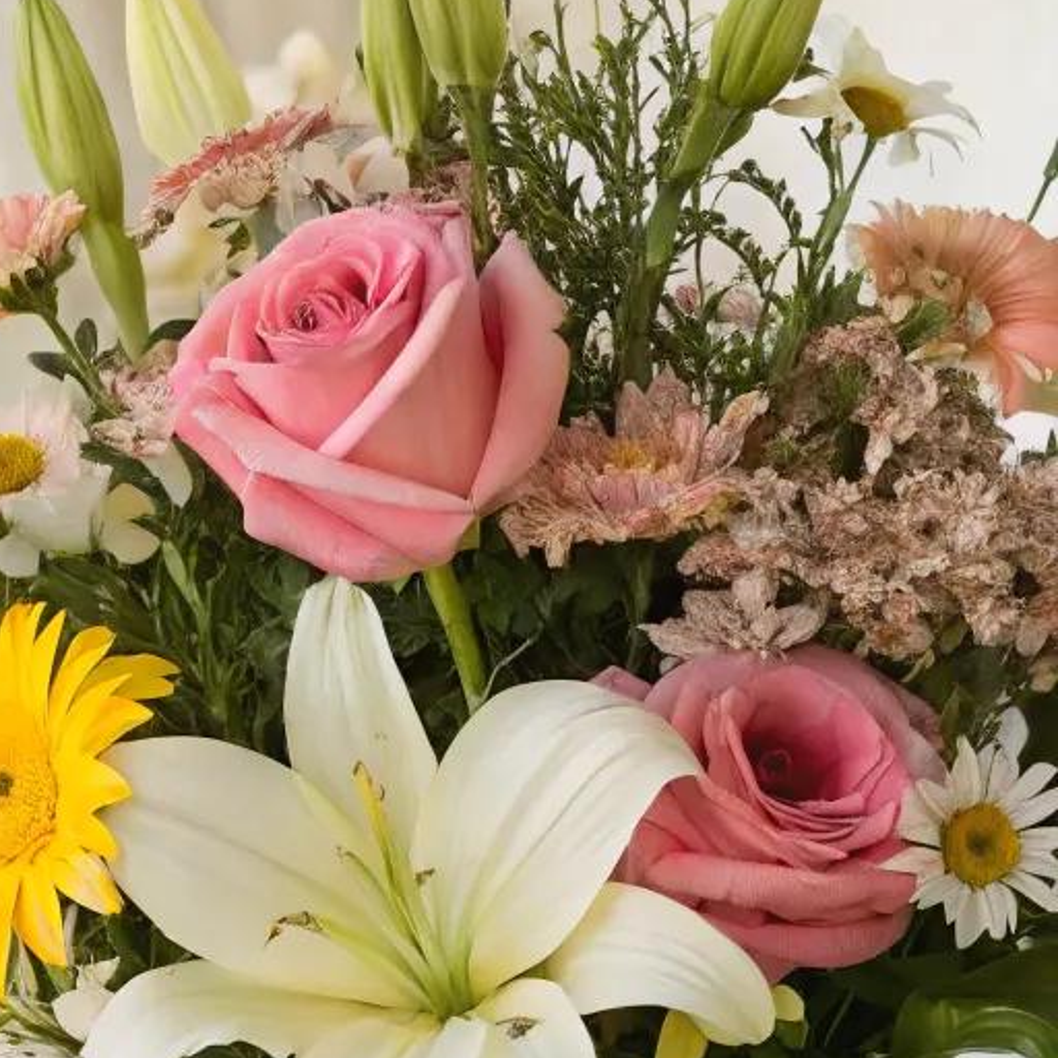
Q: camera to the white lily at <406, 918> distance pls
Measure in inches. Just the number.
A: 50.2
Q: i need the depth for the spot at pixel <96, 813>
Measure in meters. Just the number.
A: 1.264
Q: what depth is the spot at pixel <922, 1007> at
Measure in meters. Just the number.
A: 1.299
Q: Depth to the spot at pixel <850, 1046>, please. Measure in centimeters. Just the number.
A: 133.4
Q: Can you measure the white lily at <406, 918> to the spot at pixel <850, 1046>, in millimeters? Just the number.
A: 125
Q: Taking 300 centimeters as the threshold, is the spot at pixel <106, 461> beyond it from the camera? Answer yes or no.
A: No.
